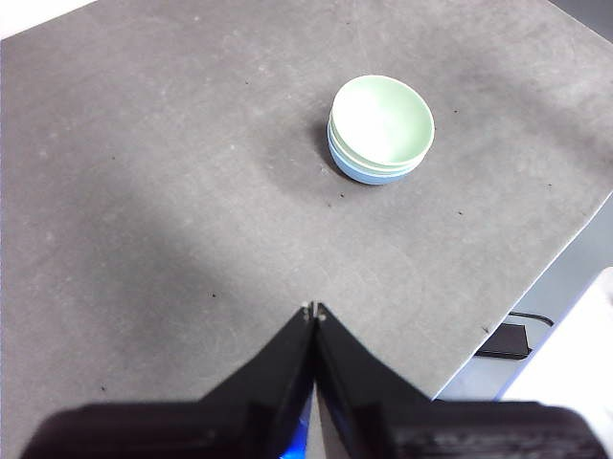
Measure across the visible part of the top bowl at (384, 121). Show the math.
True span ~ 13.6 cm
Edge pixels: (346, 83), (418, 155)
Span in the image = sqrt((418 - 346)**2 + (155 - 83)**2) = 102 px
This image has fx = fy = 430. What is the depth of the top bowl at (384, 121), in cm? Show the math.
Distance = focal length * true span / span in the image = 430 * 13.6 / 102 = 57.3 cm
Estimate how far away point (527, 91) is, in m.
0.743
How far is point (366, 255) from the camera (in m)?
0.565
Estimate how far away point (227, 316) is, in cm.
50.7
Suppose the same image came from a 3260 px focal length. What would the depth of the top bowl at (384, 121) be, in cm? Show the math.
Distance = focal length * true span / span in the image = 3260 * 13.6 / 102 = 434.7 cm
